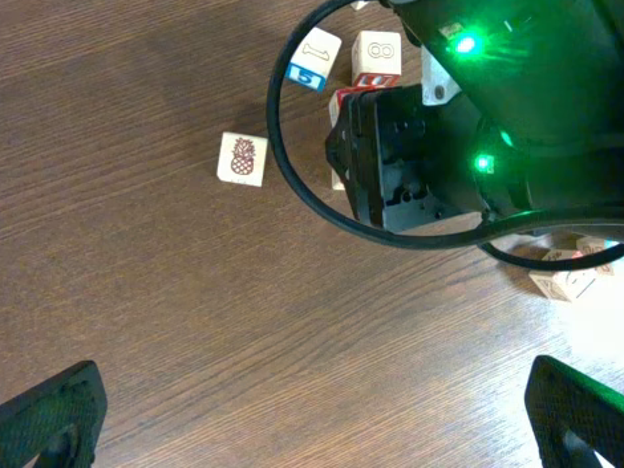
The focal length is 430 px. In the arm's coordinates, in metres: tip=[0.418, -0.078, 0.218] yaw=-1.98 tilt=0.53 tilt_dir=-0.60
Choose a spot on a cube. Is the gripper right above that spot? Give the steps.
Cube: at (312, 61)
Going straight down, the gripper lands at: (282, 294)
Error right in the picture ≈ 0.016 m
Error up in the picture ≈ 0.163 m
Picture right, in the arm's axes = (cos(yaw), sin(yaw)) = (cos(-1.98), sin(-1.98)) = (-0.398, -0.917)
Picture up, in the arm's axes = (-sin(yaw), cos(yaw)) = (0.917, -0.398)
Move = error right × picture right + error up × picture up = 0.016 × (-0.398, -0.917) + 0.163 × (0.917, -0.398) = (0.143, -0.080) m
Target = tip + move = (0.418, -0.078) + (0.143, -0.080) = (0.561, -0.158) m
Length of the move = √(0.143² + (-0.080)²) = 0.164 m
Lined up (within 0.02 m)? 0.164 ≥ 0.02, so no
